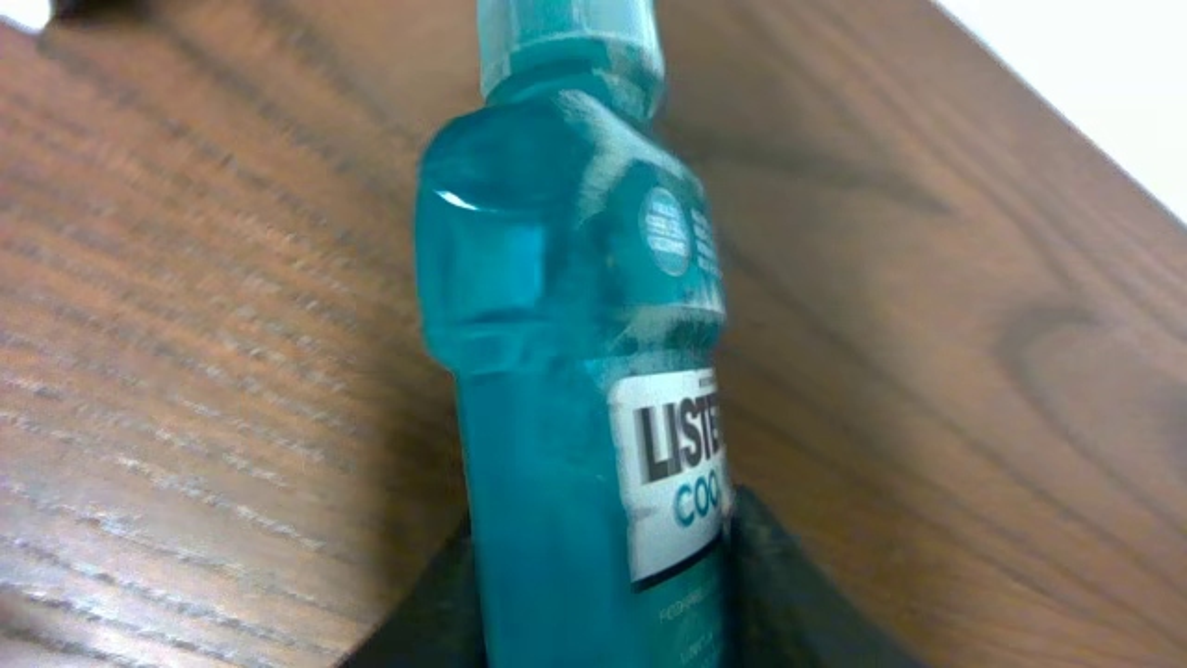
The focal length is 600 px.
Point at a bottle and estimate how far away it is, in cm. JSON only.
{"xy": [570, 275], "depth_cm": 6.9}
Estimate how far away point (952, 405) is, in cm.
17.7
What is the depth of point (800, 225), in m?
0.16
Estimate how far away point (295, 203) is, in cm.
11.5
